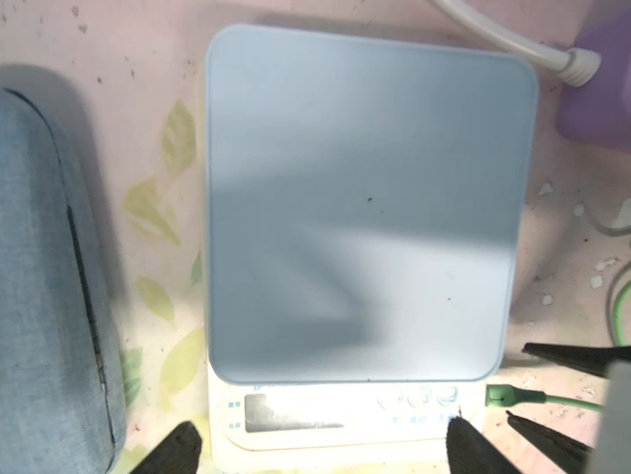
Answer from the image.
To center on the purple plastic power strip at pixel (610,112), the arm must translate right.
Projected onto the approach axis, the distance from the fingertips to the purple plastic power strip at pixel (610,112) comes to 8.0 centimeters.
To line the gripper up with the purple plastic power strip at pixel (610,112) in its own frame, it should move 12.6 centimeters to the right and 8.1 centimeters up.
